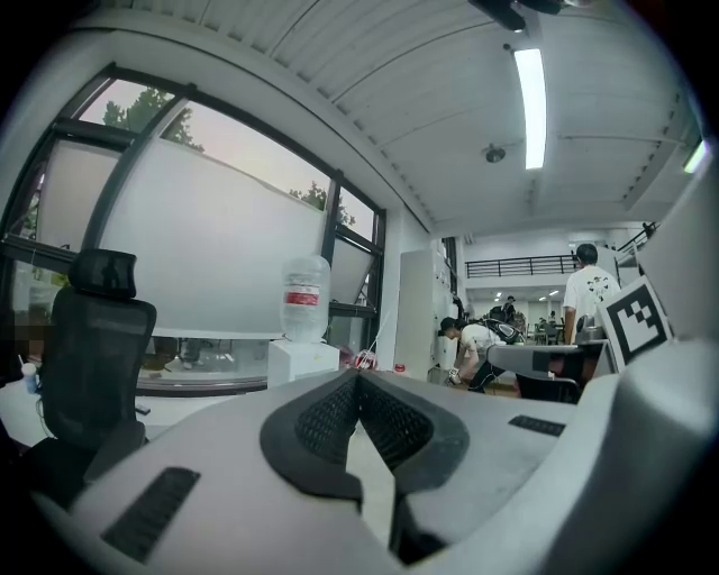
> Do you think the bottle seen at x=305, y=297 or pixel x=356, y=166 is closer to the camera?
the bottle seen at x=305, y=297
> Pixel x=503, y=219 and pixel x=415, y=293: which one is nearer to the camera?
pixel x=415, y=293
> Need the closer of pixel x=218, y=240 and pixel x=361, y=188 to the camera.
pixel x=218, y=240
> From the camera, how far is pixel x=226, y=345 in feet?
3.2 ft
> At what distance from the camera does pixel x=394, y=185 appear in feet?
6.5 ft
